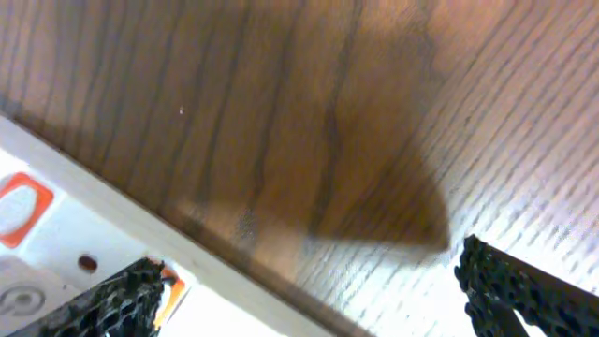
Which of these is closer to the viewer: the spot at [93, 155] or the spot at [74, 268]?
spot at [74, 268]
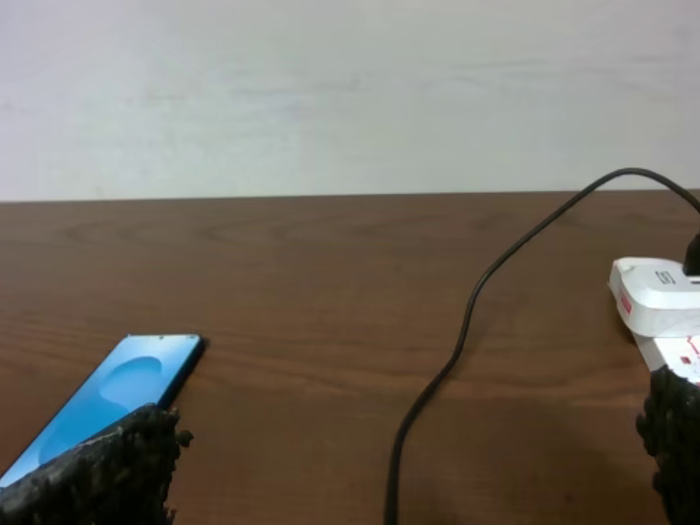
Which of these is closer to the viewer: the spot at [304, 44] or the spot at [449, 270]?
spot at [449, 270]
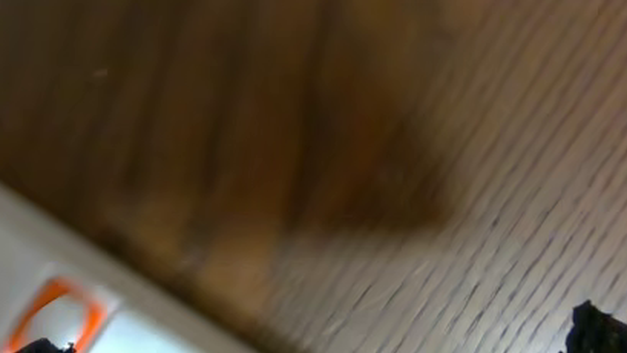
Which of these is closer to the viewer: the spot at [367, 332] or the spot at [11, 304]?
spot at [11, 304]
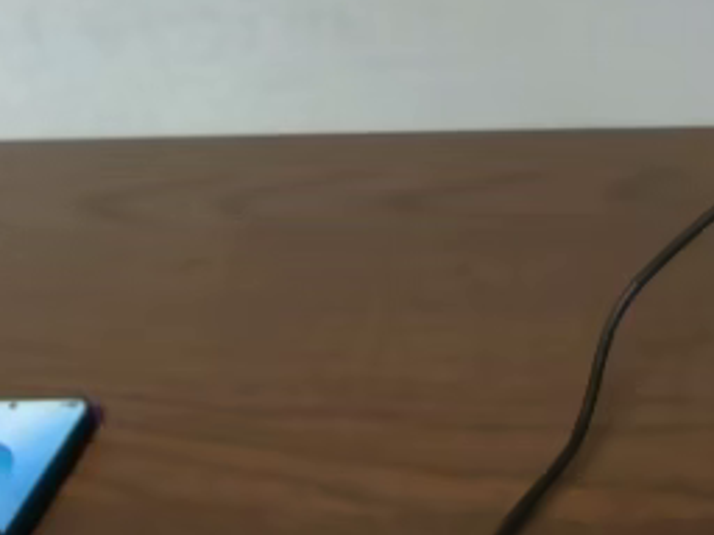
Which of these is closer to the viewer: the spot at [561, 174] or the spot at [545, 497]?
spot at [545, 497]
